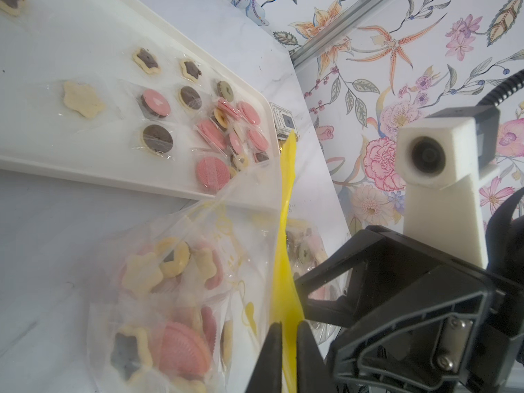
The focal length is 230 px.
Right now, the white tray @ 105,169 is 221 mm from the gripper tips.
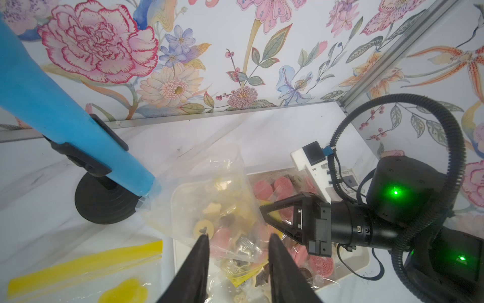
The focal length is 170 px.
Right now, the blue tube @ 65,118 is 166 mm from the gripper tips.
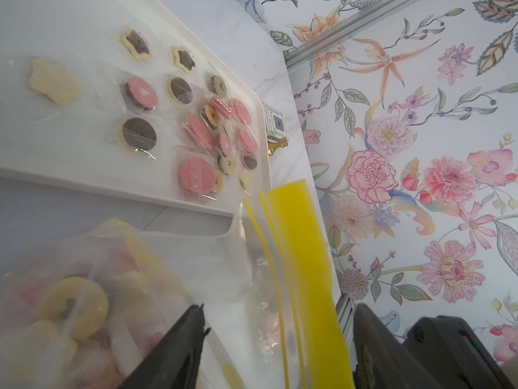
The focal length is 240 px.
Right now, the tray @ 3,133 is 203 mm from the gripper tips.
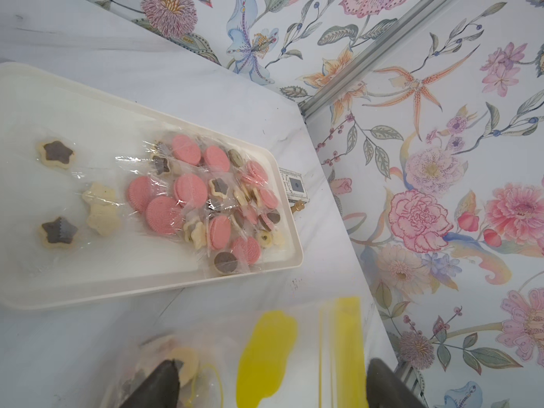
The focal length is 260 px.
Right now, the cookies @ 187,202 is 256 mm from the gripper tips.
